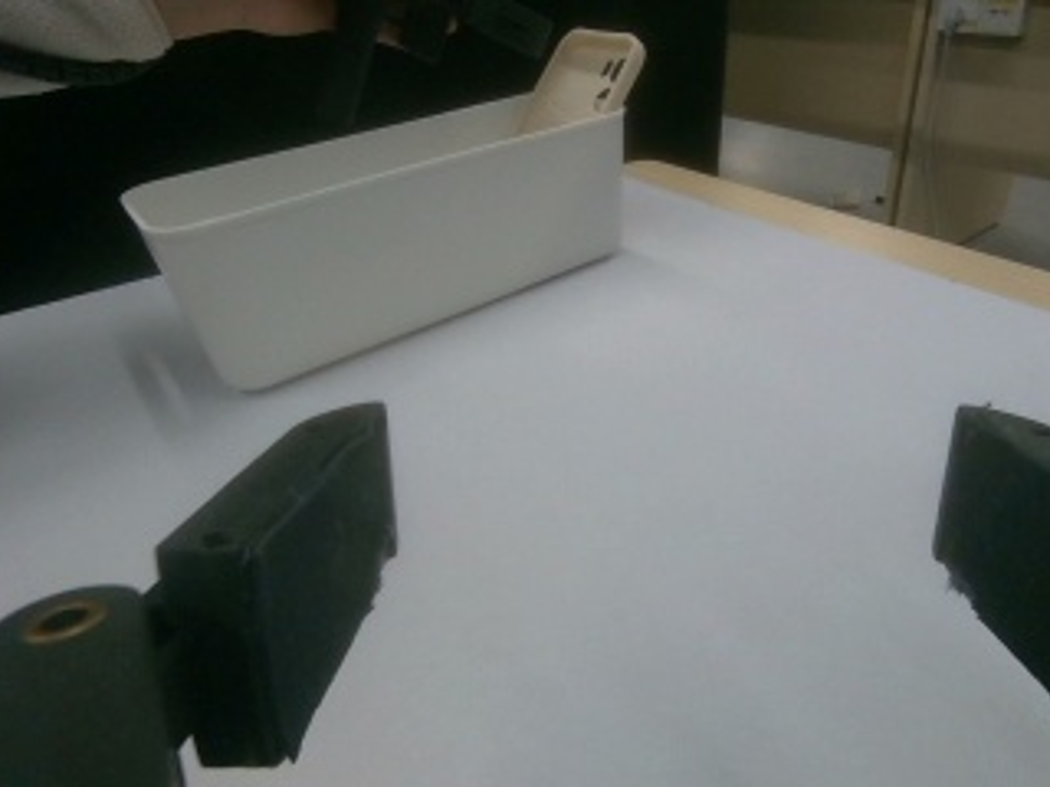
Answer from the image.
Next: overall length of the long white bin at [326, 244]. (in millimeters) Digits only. 257
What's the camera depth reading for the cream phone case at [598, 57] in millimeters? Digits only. 461
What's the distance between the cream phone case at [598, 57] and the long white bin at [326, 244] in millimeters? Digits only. 223
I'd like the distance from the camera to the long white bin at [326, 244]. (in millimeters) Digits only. 359
